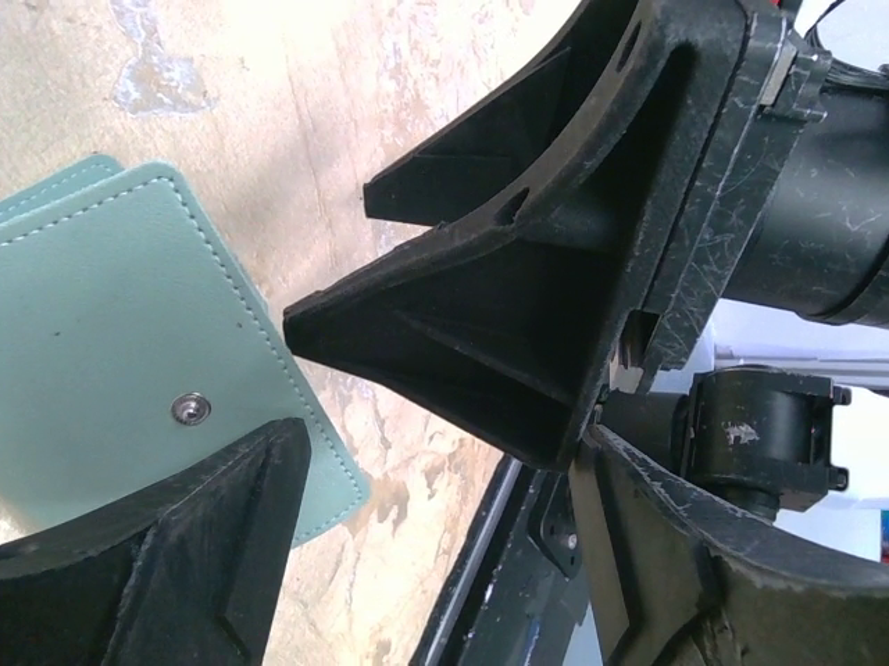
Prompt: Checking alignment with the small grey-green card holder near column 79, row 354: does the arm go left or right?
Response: Should be left.

